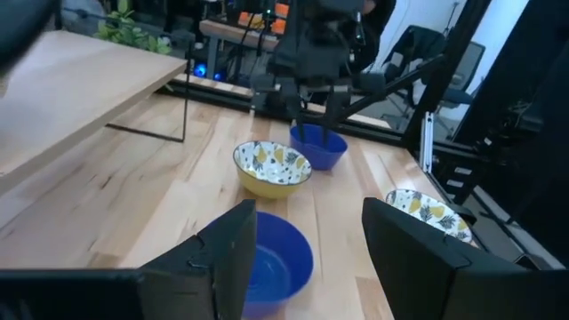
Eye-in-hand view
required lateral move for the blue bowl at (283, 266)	left
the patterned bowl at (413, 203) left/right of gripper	right
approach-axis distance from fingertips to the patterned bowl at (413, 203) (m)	0.321
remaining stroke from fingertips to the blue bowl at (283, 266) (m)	0.184
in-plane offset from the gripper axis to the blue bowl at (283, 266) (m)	0.015 to the left, 0.177 down
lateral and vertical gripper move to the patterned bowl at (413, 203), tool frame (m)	0.196 to the right, 0.165 down
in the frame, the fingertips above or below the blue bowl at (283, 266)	above
